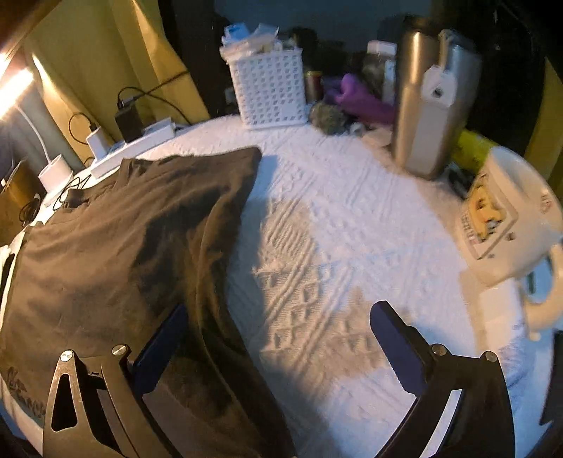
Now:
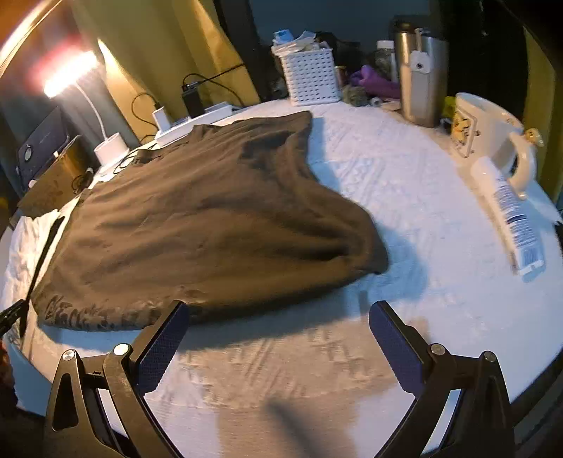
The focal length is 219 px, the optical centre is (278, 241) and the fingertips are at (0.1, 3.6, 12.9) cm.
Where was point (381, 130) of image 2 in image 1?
[359, 190]
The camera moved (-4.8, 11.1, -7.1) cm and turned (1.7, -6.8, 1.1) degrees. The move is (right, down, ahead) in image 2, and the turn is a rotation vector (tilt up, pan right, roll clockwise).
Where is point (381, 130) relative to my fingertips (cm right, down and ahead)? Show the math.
Match in image 1: (359, 190)
Lens distortion: too large to triangulate
Depth ≈ 25.2 cm
Right of the camera ≈ 14.4 cm
Down from the camera ≈ -15.5 cm
From the fingertips = (right, down, depth) − fingertips = (14.4, -15.5, 25.2) − (0.1, 3.6, 12.9) = (14.3, -19.1, 12.3) cm
Would the fingertips close on that exact spot? no
